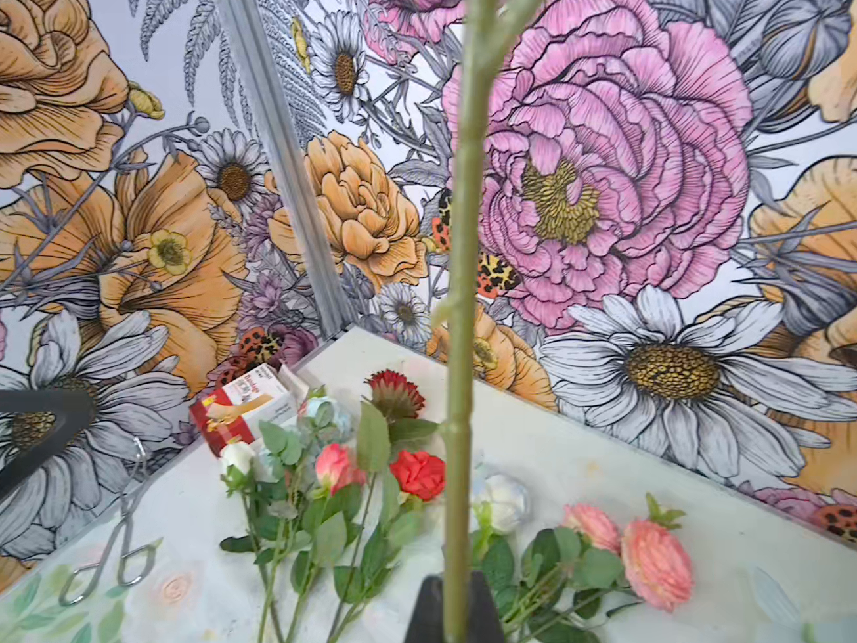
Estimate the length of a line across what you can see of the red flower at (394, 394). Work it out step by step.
Physical span ≈ 8.4 cm
Edge pixels: (375, 373), (414, 417)
Span in the image = √((414 - 375)² + (417 - 373)²) = 59 px
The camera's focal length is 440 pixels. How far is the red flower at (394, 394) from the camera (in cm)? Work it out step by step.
Distance = focal length · physical span / span in the image = 440 · 8.4 / 59 = 62.6 cm
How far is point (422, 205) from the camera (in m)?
0.63
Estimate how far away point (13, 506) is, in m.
0.57
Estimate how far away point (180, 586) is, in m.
0.52
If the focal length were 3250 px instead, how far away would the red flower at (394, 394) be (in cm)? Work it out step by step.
Distance = focal length · physical span / span in the image = 3250 · 8.4 / 59 = 462.7 cm
